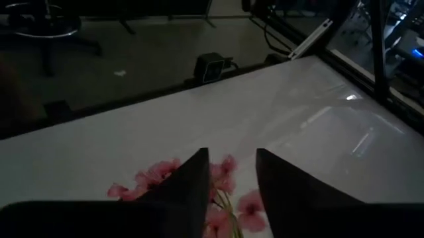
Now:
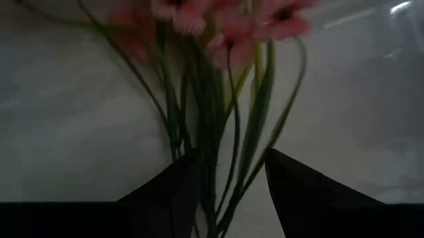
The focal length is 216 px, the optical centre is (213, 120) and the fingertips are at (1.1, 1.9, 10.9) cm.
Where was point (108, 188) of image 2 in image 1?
out of view
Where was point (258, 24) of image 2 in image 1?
[234, 214]
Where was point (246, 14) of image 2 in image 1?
[222, 210]
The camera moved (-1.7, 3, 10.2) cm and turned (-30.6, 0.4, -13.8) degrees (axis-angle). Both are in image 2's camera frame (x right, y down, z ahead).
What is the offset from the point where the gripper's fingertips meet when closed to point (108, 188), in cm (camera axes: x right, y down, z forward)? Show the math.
In image 1: out of view, so can't triangulate
Depth ≈ 11.8 cm
Right of the camera = (x - centre x) × depth / focal length = (108 - 213) × 11.8 / 216 = -5.7 cm
Down from the camera = (y - centre y) × depth / focal length = (188 - 120) × 11.8 / 216 = 3.7 cm
From the fingertips = (right, down, depth) - fingertips = (-5.7, 3.7, 11.8) - (1.1, 1.9, 10.9) = (-6.8, 1.8, 0.9) cm
Is that point where the fingertips would close? no
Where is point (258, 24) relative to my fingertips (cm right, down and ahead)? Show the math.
In image 1: (234, 214)
Lens distortion: small
Without the rotation = (234, 214) rotated by (30.6, -0.4, 13.8) degrees = (223, 96)
Parallax in y = 96 - 24 = 72 px
Pixels from centre = 96 - 120 = -24 px
Depth = (focal length × move down - pixels from centre × move ahead) / parallax = (216 × 3 - (-24) × 10.2) / 72 = (648 - (-244.8)) / 72 = 892.8 / 72 = 12.4 cm
Right of the camera = (x - centre x) × depth / focal length = (258 - 213) × 12.4 / 216 = 2.6 cm
Down from the camera = (y - centre y) × depth / focal length = (24 - 120) × 12.4 / 216 = -5.5 cm
From the fingertips = (right, down, depth) - fingertips = (2.6, -5.5, 12.4) - (1.1, 1.9, 10.9) = (1.5, -7.4, 1.5) cm
Is that point where the fingertips would close? no
